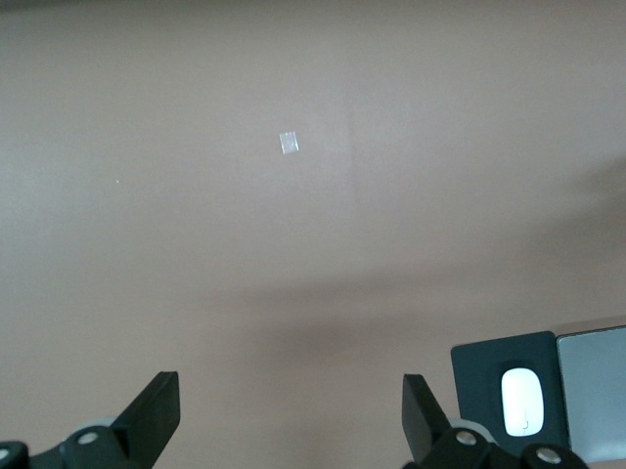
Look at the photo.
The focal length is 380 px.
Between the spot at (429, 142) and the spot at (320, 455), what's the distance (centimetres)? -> 53.5 centimeters
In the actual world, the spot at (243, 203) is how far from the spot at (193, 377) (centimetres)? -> 30.0 centimeters
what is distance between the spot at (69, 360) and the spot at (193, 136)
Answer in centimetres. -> 43.1 centimeters
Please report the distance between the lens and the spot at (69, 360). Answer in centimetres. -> 63.5 centimeters
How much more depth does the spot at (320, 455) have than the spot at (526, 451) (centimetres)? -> 52.9 centimeters
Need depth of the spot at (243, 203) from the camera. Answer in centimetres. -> 59.1 centimeters
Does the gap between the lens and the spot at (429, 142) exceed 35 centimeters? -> yes
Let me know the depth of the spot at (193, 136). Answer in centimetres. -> 58.4 centimeters
